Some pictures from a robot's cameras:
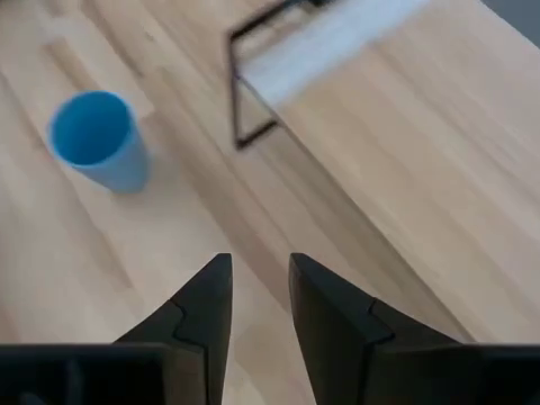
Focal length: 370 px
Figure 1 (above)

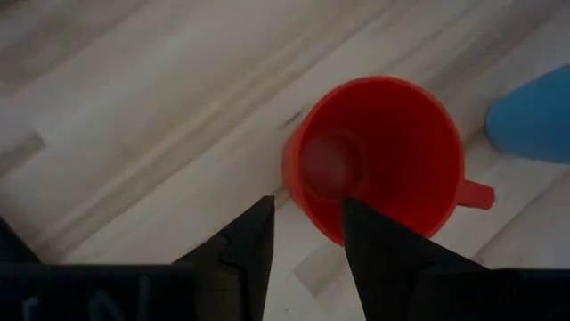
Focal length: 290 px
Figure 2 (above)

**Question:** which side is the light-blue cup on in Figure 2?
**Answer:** Right.

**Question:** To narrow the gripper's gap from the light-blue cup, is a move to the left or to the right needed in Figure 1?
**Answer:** Left.

